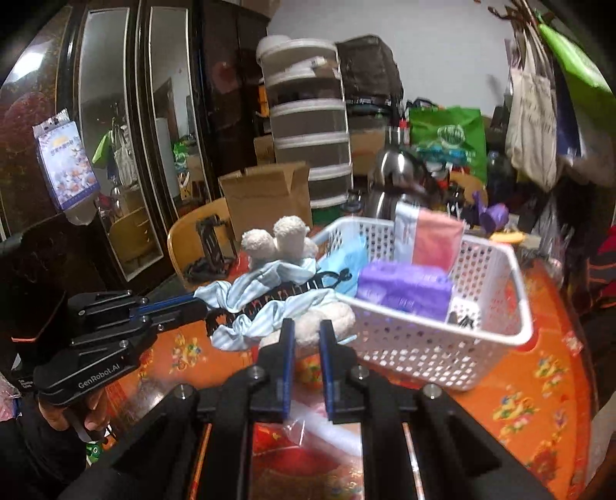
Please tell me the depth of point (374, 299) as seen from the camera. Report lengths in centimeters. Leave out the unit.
27.8
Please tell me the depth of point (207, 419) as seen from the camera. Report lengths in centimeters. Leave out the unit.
6.2
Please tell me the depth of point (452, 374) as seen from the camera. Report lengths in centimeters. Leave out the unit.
20.5
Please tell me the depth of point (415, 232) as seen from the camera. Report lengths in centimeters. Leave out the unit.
34.6
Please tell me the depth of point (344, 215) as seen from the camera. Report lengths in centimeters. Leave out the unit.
62.6
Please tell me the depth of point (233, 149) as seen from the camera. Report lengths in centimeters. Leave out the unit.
116.5
